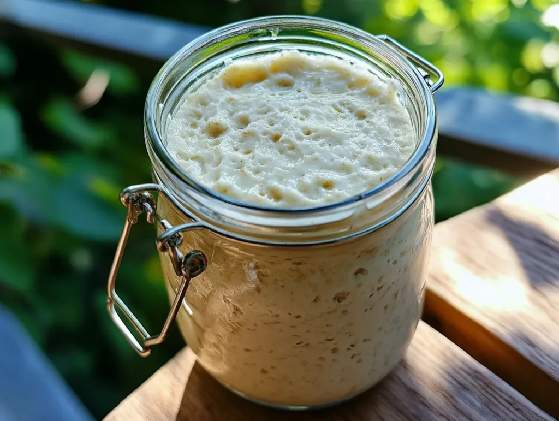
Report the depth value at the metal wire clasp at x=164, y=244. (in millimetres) 277 millimetres
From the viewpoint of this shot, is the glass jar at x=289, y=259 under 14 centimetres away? no
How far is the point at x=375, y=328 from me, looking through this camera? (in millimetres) 305 millimetres
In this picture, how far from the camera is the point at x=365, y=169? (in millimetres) 296 millimetres
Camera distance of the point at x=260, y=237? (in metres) 0.275 metres
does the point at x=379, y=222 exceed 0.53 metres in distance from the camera no
